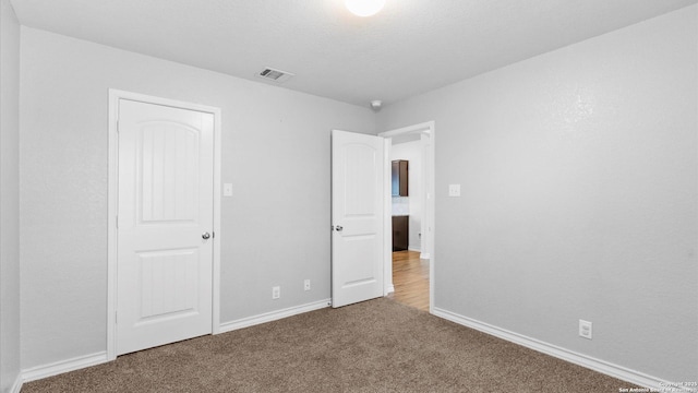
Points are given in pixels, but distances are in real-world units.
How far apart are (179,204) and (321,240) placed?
152cm

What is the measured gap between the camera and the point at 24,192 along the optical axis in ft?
7.43

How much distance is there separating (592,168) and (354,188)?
228 cm

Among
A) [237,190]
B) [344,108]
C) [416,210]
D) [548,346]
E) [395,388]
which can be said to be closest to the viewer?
[395,388]

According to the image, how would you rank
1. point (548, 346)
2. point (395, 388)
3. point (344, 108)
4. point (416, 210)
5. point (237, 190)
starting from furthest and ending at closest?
1. point (416, 210)
2. point (344, 108)
3. point (237, 190)
4. point (548, 346)
5. point (395, 388)

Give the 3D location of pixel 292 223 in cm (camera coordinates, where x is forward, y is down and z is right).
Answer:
(359, 28, -60)

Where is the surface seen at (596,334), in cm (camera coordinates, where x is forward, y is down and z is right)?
(242, 99, 177)

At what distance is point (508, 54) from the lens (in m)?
2.69

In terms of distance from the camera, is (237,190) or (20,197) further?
(237,190)

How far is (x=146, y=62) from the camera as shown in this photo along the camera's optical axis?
2.74 metres

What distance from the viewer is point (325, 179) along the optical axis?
3.84 meters

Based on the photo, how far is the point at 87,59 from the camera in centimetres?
251

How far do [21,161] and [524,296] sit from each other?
12.6 ft

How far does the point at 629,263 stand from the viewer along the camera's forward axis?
89.5 inches

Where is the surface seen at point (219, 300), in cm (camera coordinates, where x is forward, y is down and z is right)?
(308, 95, -118)

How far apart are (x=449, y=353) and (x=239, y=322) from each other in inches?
75.2

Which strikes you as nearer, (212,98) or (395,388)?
(395,388)

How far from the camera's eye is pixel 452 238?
3.40 m

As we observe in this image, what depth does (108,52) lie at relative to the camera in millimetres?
2584

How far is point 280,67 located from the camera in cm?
297

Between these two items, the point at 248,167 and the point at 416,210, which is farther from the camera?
the point at 416,210

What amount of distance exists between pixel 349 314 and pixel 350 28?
2697 mm

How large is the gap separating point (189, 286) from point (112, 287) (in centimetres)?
55
